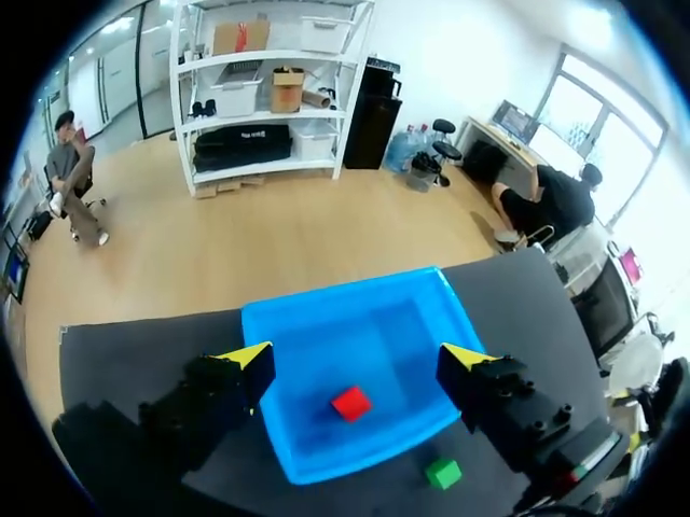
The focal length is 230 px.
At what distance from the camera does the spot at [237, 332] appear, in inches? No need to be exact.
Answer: roughly 9 inches
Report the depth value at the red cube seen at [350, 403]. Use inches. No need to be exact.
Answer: roughly 8 inches
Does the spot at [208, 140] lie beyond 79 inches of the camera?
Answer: no
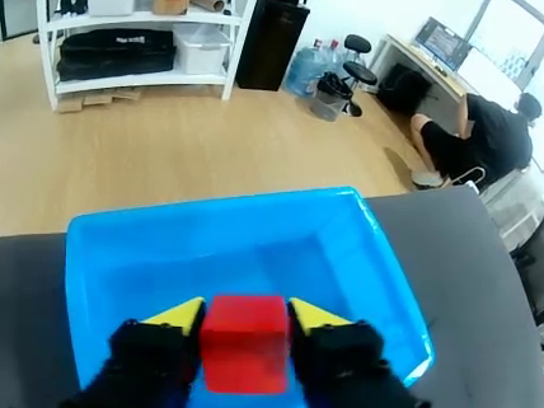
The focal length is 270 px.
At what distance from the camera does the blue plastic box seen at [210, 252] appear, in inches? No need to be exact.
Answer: roughly 8 inches
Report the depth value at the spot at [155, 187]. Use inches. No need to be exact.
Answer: roughly 43 inches
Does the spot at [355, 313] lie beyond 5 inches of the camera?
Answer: yes
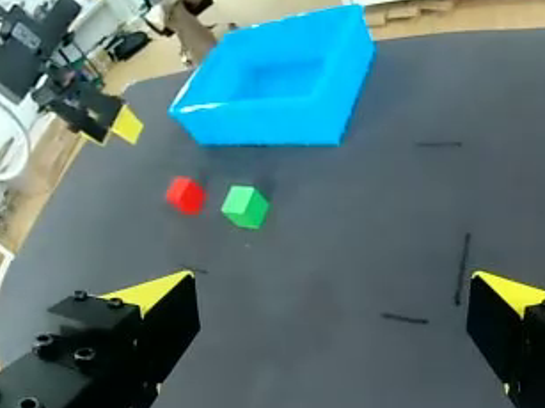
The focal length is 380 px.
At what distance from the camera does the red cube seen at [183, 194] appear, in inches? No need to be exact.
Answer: roughly 17 inches
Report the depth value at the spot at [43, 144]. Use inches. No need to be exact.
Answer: roughly 115 inches
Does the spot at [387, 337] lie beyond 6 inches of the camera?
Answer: yes
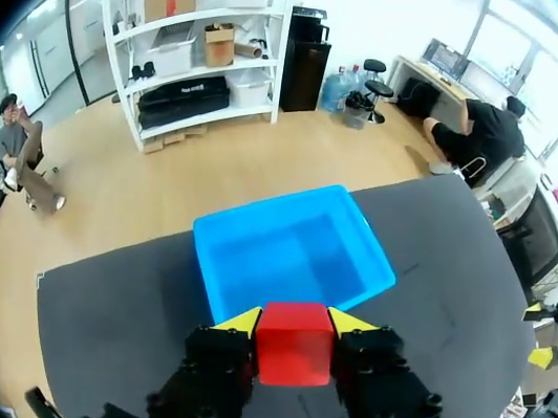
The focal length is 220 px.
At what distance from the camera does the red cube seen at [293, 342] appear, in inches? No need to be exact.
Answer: roughly 3 inches
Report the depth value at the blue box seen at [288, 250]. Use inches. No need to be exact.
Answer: roughly 13 inches
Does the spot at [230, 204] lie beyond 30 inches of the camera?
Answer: yes
